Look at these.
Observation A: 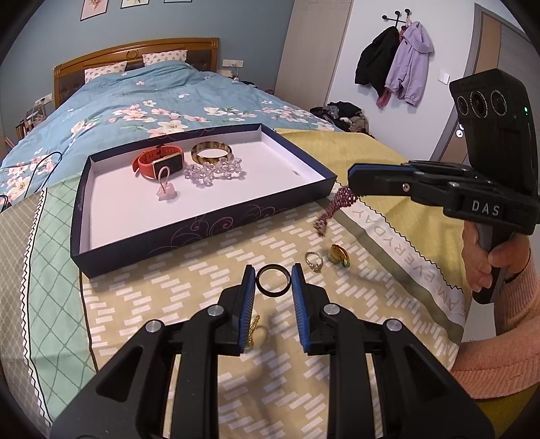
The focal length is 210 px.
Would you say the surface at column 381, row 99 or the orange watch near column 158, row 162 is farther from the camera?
The surface at column 381, row 99 is the farther one.
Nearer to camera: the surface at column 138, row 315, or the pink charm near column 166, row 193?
The surface at column 138, row 315 is in front.
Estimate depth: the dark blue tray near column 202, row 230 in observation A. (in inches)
Maybe 6.9 inches.
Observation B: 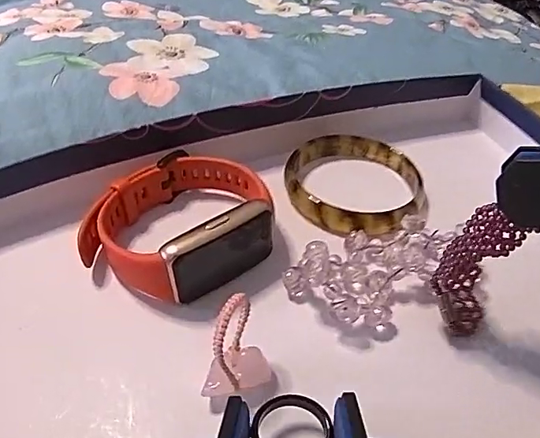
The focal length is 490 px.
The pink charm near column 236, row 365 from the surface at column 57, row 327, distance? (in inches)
Somewhere around 2.6 inches.
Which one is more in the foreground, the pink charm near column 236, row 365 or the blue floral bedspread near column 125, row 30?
The pink charm is nearer the lens.
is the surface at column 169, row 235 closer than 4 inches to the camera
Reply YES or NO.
NO
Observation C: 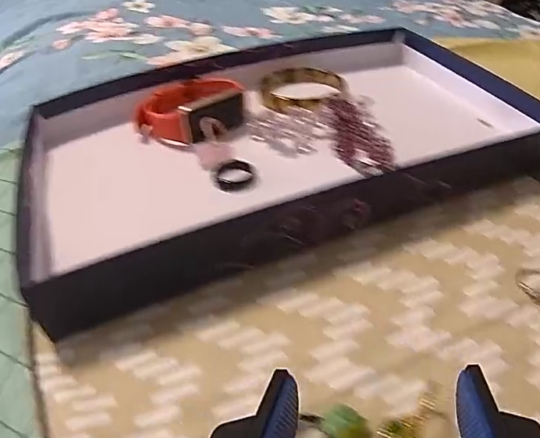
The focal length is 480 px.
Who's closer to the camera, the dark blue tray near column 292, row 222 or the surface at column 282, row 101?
The dark blue tray near column 292, row 222 is the nearer one.
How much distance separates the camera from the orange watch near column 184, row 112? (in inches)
About 10.9 inches from the camera.
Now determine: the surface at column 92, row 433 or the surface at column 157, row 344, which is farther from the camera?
It's the surface at column 157, row 344.
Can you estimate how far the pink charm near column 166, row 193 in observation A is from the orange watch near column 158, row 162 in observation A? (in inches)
I get 1.7 inches.
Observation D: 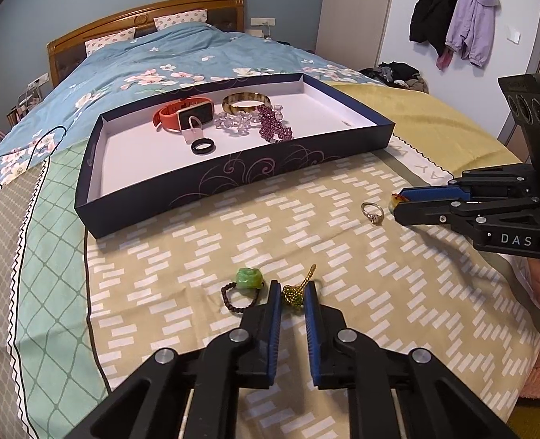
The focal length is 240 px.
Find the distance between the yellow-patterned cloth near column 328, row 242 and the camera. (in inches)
Its depth is about 6.1 inches.
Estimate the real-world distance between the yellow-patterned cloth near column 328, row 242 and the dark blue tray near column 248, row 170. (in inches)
It comes to 3.1 inches.
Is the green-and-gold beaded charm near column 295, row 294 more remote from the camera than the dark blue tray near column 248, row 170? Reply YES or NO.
NO
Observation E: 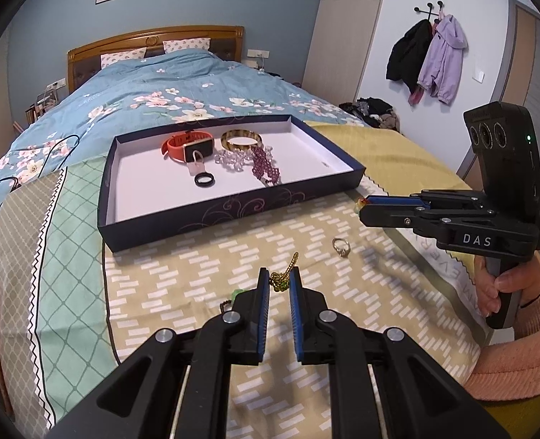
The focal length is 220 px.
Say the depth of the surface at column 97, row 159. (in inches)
It's about 9.6 inches away.
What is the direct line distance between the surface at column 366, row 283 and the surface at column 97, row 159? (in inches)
Estimated: 14.8 inches.
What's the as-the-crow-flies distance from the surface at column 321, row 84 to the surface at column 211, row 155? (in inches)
The distance is about 95.5 inches.
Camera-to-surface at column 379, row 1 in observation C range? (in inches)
That's 37.2 inches.
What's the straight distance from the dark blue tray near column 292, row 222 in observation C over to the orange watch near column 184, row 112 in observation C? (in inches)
roughly 4.6 inches
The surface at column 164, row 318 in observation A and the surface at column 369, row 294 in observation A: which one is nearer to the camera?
The nearer one is the surface at column 164, row 318 in observation A.
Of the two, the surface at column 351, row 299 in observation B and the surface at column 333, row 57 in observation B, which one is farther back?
Farther: the surface at column 333, row 57 in observation B
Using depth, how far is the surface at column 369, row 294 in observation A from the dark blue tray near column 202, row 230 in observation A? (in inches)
Around 6.5 inches.
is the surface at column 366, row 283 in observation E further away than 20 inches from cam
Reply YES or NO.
NO
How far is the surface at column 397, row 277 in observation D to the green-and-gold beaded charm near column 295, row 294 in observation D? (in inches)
Around 2.7 inches.
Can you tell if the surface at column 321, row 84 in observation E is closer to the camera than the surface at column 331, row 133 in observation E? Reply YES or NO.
NO
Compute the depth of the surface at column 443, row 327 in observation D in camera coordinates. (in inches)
I'd estimate 4.3 inches.
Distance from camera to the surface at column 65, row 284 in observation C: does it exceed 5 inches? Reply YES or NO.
YES
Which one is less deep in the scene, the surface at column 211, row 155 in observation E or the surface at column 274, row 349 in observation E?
That would be the surface at column 274, row 349 in observation E.
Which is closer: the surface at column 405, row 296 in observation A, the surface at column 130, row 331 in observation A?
The surface at column 130, row 331 in observation A is closer to the camera.
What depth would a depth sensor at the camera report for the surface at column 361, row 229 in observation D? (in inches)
The camera is 6.4 inches from the surface at column 361, row 229 in observation D.
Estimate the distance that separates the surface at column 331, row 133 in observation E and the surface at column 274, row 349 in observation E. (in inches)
It's about 15.6 inches.
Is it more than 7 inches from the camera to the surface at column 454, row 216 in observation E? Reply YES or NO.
NO
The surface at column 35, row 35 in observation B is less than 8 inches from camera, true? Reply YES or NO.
NO
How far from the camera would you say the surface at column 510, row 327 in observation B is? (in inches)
Approximately 6.4 inches.
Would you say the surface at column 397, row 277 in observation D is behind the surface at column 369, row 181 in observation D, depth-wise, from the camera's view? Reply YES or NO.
NO
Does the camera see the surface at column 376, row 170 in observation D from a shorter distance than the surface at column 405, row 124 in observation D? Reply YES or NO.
YES
